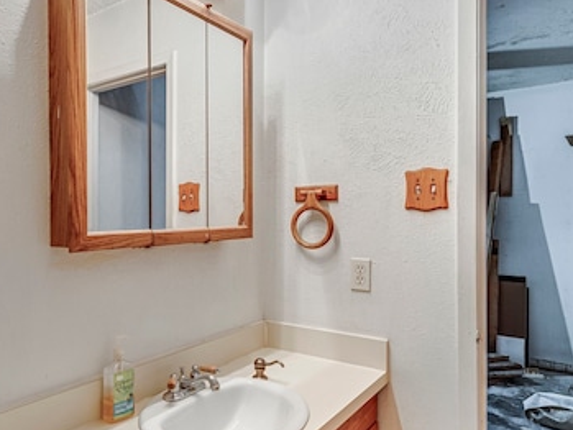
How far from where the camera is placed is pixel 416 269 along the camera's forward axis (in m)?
1.58

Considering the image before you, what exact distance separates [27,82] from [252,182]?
827 mm

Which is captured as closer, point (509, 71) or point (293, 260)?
point (293, 260)

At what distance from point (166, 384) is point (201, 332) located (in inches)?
8.8

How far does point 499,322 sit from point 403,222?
10.8ft

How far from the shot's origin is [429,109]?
157 cm

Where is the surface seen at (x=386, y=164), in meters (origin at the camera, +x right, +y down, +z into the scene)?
(0.31, -0.16, 1.62)

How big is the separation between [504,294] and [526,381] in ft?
2.44

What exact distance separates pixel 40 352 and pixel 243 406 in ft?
2.05

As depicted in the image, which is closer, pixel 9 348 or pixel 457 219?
pixel 9 348

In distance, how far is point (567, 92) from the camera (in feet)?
14.1

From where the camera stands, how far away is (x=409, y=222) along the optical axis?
62.6 inches

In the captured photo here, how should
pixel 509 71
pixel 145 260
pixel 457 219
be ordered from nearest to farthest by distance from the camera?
pixel 145 260 → pixel 457 219 → pixel 509 71

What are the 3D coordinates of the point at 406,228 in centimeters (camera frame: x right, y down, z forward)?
(36, 5, 159)

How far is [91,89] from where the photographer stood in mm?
1008

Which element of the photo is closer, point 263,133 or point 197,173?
point 197,173

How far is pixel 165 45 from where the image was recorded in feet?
4.12

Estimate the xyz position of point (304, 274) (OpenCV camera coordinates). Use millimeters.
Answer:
(51, 218, 1740)

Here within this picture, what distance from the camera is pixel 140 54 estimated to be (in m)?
1.18

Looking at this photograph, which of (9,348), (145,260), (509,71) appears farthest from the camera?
(509,71)

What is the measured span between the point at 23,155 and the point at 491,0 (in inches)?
97.7

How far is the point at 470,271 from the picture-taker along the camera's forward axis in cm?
151

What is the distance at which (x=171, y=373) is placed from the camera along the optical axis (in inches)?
51.6
